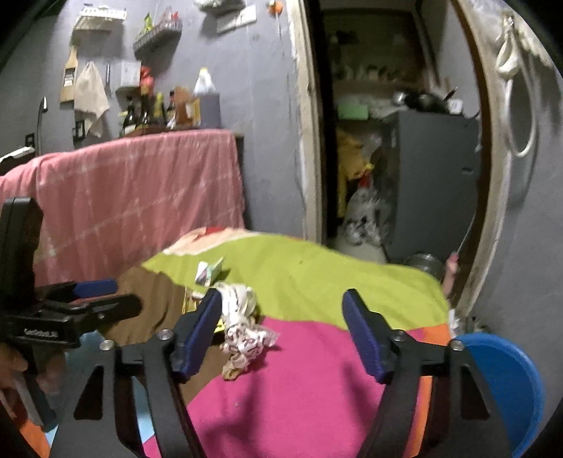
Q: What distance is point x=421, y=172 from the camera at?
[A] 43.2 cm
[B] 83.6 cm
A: B
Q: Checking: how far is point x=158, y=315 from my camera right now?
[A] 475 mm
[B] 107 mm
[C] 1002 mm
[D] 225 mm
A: D
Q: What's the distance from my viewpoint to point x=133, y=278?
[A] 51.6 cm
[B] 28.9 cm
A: B
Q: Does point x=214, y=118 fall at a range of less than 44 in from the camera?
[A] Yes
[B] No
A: A
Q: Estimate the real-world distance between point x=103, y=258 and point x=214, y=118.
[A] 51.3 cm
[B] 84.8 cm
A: A
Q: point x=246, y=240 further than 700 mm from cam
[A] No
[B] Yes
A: A
